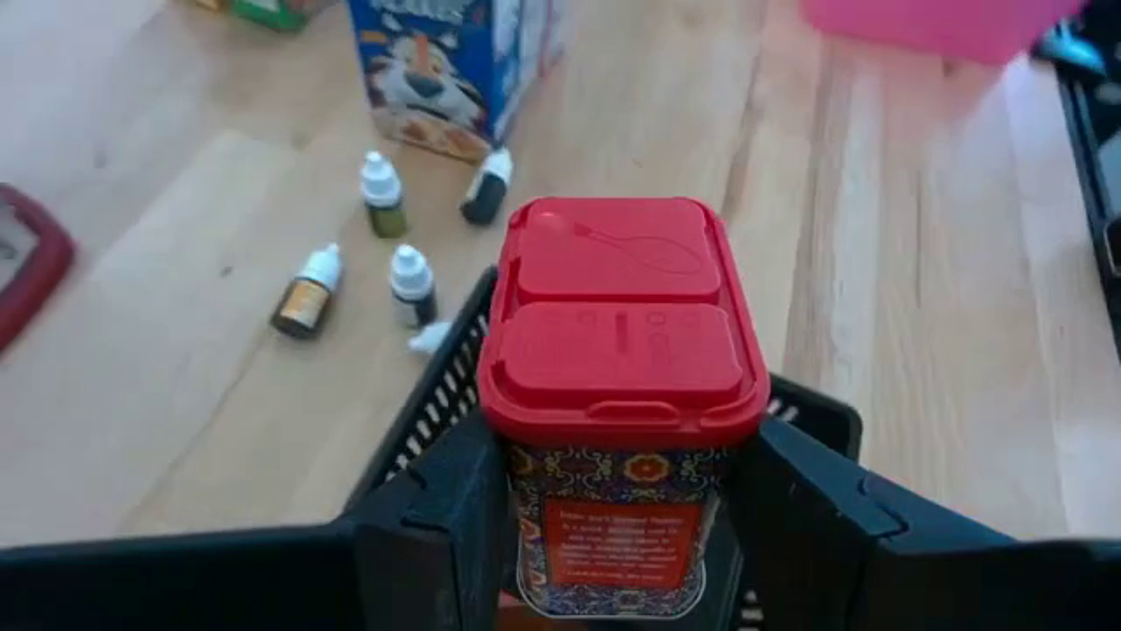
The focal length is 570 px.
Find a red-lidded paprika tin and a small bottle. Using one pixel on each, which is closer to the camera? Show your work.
Red-lidded paprika tin: at (624, 384), depth ≈ 8.0 cm
Small bottle: at (305, 304), depth ≈ 24.8 cm
Compare the depths: 8.0 < 24.8
Answer: red-lidded paprika tin
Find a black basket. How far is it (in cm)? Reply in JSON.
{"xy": [442, 402], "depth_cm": 21.0}
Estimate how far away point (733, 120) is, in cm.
36.8
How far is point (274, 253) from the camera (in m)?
0.28
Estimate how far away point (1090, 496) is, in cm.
26.8
